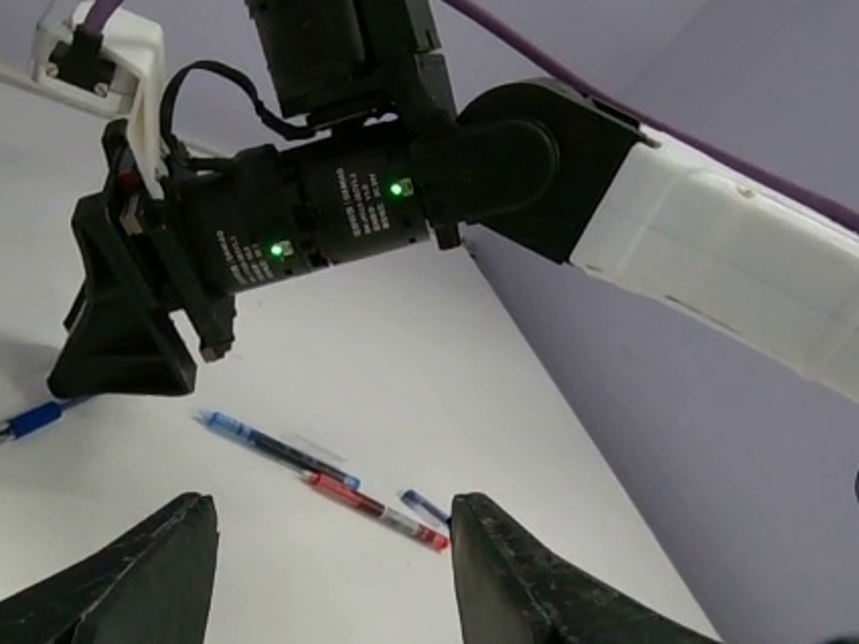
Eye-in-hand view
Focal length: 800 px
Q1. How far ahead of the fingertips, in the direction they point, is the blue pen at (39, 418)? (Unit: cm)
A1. 16.6 centimetres in the pointing direction.

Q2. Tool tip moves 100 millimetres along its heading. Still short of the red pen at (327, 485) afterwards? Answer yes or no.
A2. Yes

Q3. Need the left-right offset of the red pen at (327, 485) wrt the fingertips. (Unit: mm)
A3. Something like 16 millimetres left.

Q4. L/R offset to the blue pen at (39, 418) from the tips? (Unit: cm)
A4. For the blue pen at (39, 418): 15.4 centimetres left.

